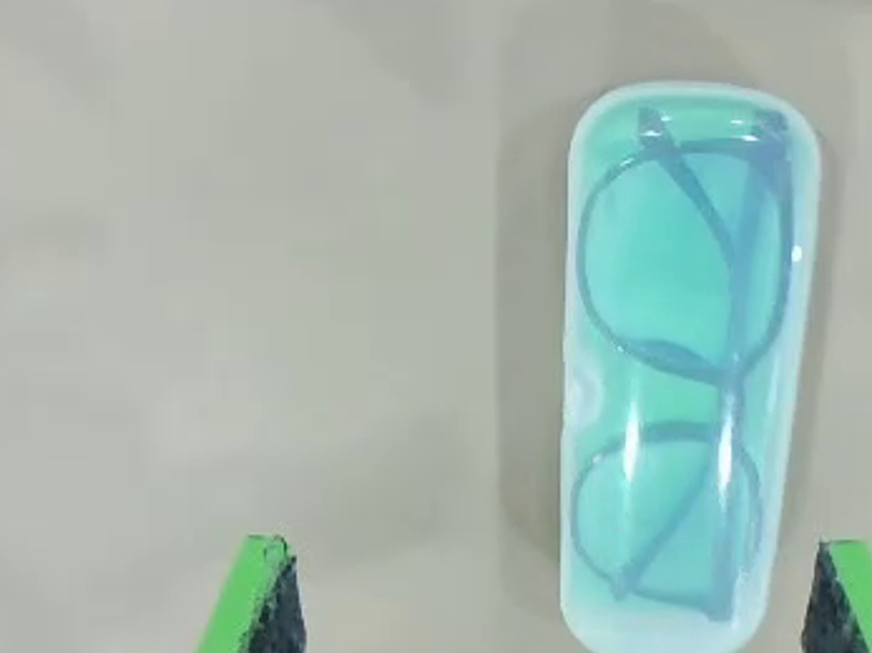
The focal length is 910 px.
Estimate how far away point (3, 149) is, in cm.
22.8
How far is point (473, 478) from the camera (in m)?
0.26
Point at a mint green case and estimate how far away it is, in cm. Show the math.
Pixel: (697, 177)
Edge pixels: (565, 371), (797, 377)
Span in the image = sqrt((797 - 565)^2 + (377 - 371)^2) = 232 px
True span: about 5.9 cm
Distance = focal length * true span / span in the image = 910 * 5.9 / 232 = 23.1 cm
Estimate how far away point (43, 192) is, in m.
0.23
